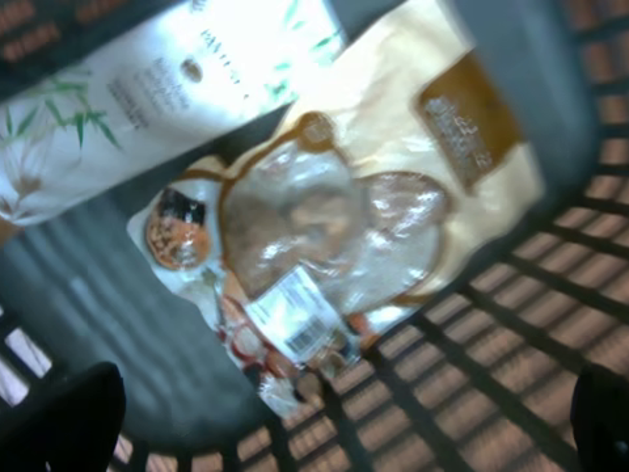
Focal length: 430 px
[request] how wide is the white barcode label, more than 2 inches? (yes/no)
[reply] No
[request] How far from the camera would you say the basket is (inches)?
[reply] Roughly 8.5 inches.
